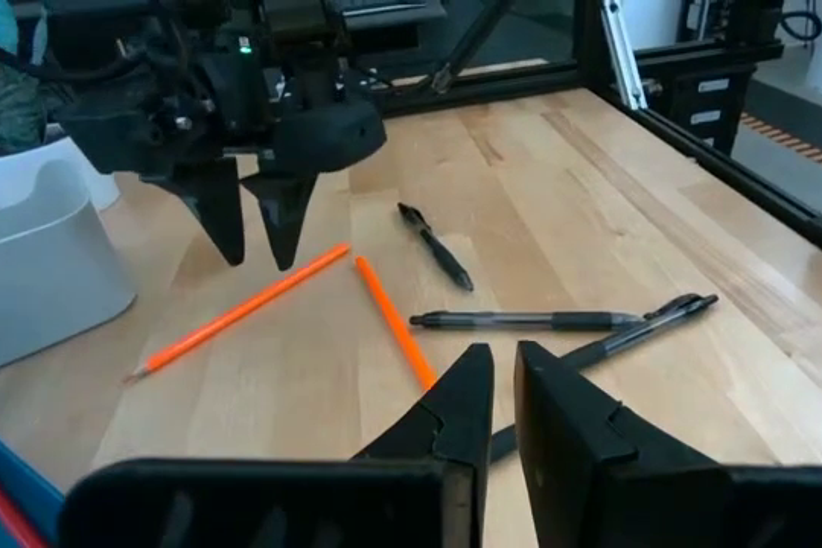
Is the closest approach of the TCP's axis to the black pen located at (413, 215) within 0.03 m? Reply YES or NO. NO.
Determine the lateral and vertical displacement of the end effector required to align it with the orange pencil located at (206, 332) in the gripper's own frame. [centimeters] left: 17.8 / down: 8.8
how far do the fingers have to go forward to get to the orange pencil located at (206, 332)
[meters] 0.195
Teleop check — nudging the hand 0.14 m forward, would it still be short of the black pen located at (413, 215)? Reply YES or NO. YES.
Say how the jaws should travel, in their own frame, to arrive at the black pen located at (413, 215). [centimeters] left: 5.0 / down: 3.6 / forward: 31.2
